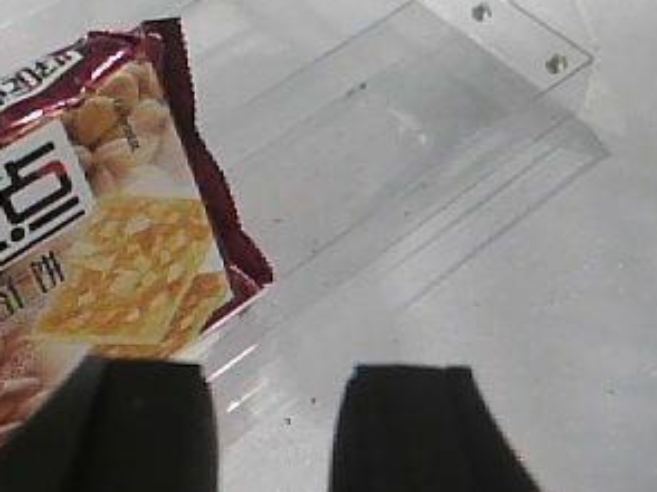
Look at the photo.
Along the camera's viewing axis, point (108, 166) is 33.6 centimeters out.
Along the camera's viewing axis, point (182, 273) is 37.6 centimeters out.
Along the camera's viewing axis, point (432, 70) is 50.3 centimeters out.
